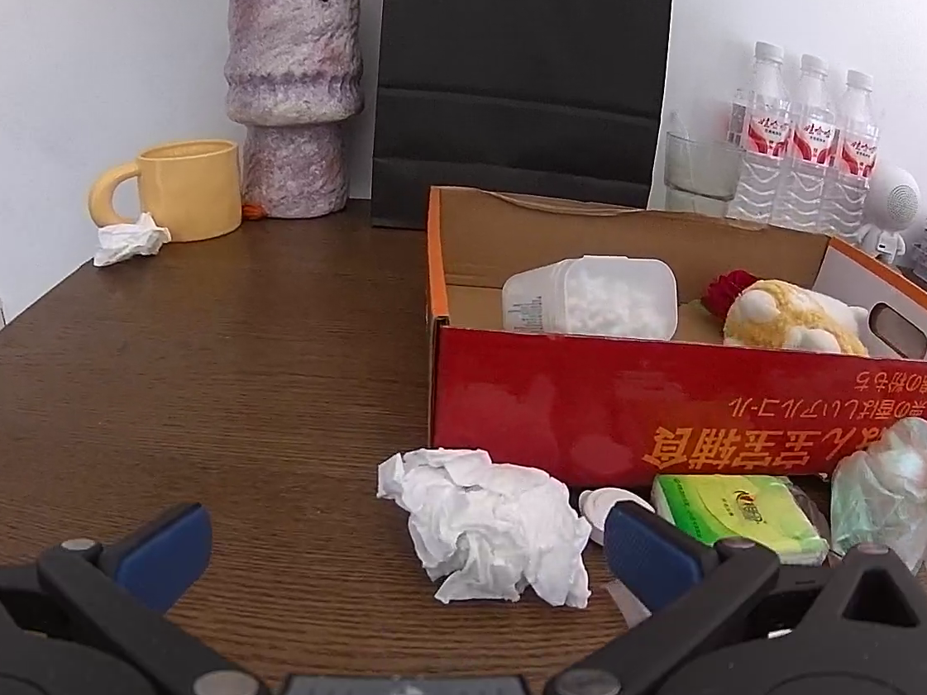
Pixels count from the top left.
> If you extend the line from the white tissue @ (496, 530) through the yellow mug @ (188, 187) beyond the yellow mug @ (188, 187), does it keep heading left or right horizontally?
left
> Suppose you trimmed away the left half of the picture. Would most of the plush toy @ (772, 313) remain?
yes
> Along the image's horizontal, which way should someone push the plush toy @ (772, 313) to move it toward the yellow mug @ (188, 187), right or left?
left
